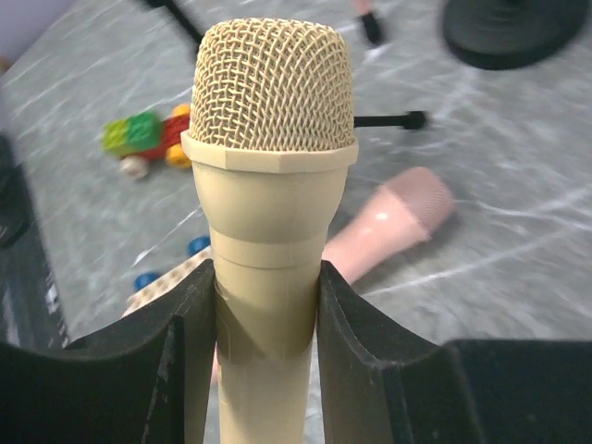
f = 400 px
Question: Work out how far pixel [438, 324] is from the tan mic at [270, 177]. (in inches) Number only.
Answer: 8.9

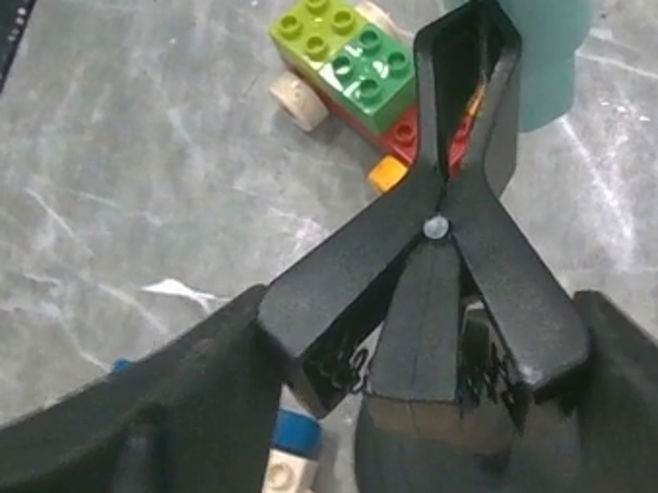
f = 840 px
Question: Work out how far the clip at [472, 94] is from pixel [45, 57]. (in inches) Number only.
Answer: 13.4

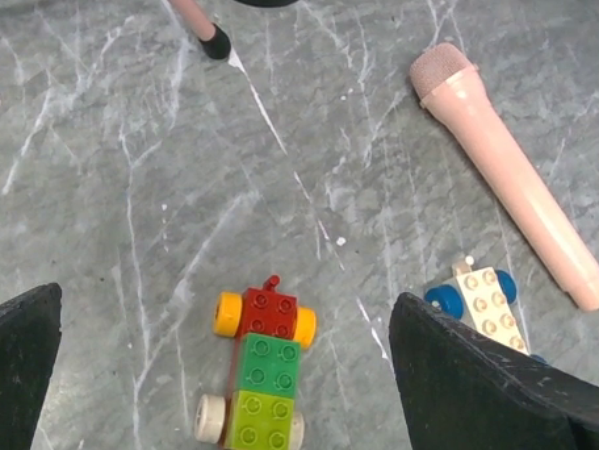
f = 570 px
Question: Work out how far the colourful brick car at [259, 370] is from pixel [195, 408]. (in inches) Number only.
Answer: 2.4

